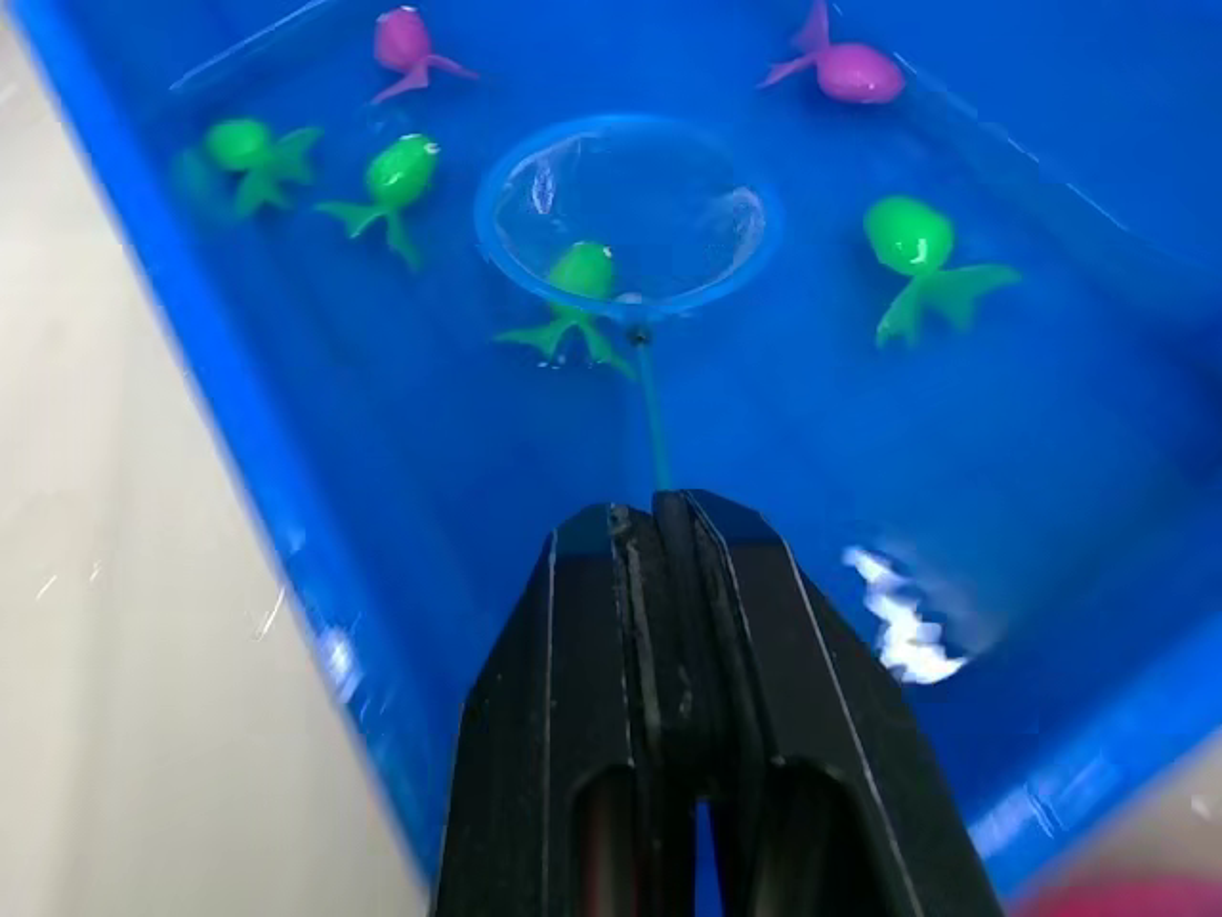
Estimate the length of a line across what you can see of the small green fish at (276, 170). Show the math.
Actual size ≈ 2.6 cm
Edge pixels: (217, 162), (311, 176)
Size in the image = sqrt((311 - 217)^2 + (176 - 162)^2) = 95 px
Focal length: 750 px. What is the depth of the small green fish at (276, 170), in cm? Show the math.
Distance = focal length * actual size / size in the image = 750 * 2.6 / 95 = 20.5 cm
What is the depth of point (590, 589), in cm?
6.8
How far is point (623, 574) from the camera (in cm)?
7.1
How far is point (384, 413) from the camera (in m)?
0.179
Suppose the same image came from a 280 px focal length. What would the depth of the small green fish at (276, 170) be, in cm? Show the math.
Distance = focal length * actual size / size in the image = 280 * 2.6 / 95 = 7.7 cm
